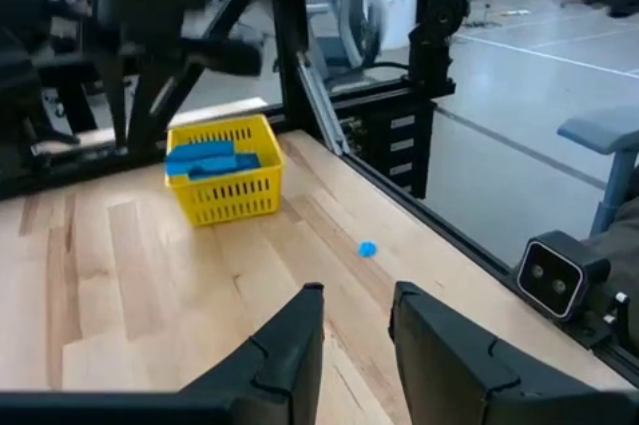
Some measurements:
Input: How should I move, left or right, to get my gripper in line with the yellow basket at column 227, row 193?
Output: Left
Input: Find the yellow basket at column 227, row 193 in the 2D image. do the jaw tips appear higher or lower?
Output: Lower
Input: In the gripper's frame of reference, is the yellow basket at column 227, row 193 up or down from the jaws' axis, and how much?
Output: 5.7 centimeters down
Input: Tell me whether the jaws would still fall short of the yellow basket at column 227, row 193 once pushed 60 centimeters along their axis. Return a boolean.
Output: False
